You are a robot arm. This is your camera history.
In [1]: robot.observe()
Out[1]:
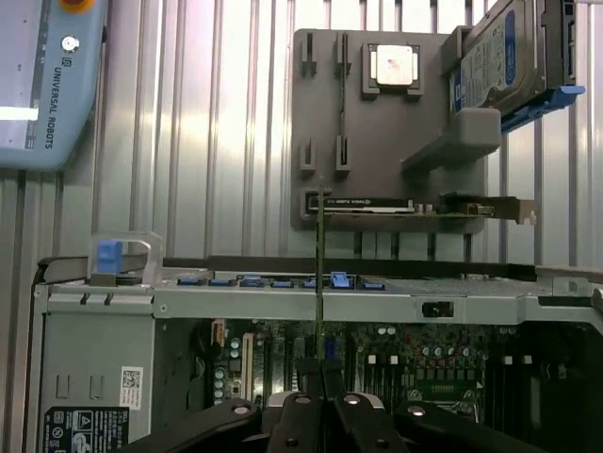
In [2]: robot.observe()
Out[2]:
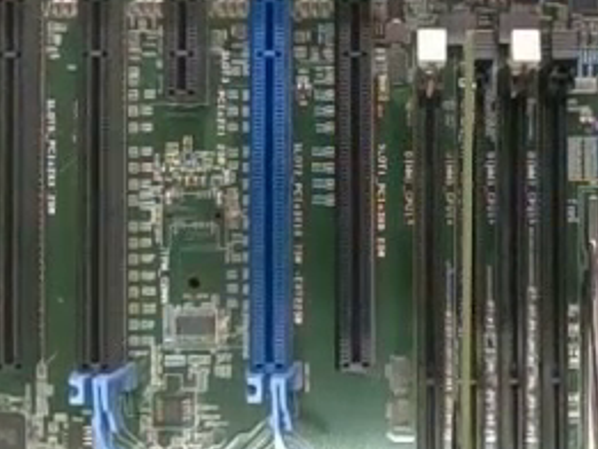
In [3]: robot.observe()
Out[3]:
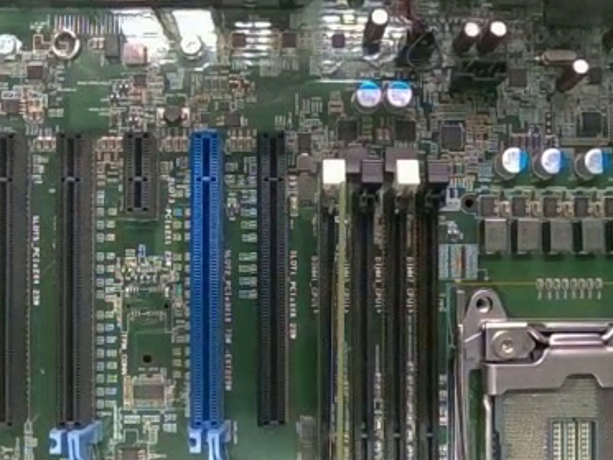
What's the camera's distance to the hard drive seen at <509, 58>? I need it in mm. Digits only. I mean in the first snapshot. 288
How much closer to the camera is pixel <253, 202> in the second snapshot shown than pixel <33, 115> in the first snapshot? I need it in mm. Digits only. 132
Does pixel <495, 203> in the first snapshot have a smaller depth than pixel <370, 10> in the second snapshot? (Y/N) N
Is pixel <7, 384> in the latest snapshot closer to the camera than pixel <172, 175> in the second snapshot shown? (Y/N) Y
